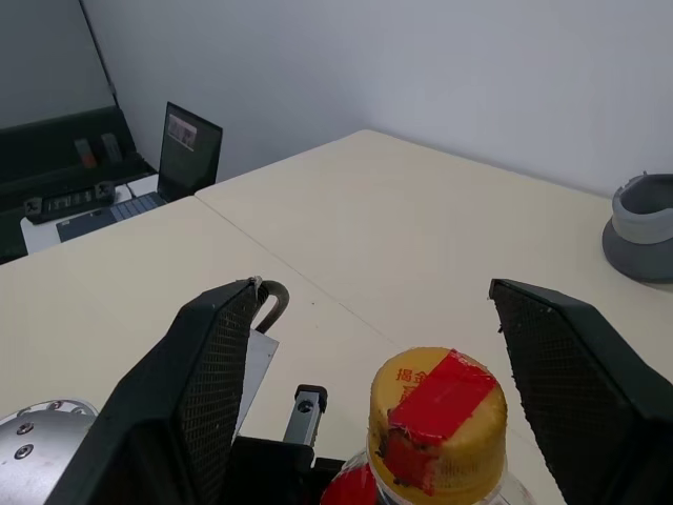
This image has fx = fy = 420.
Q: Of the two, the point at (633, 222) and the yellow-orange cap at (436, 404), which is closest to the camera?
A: yellow-orange cap at (436, 404)
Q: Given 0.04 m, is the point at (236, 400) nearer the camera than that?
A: No
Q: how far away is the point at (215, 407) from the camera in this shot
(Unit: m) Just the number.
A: 0.071
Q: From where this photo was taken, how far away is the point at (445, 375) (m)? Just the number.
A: 0.082
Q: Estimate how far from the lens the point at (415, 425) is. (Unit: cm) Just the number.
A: 7.3
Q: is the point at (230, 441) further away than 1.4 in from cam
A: Yes
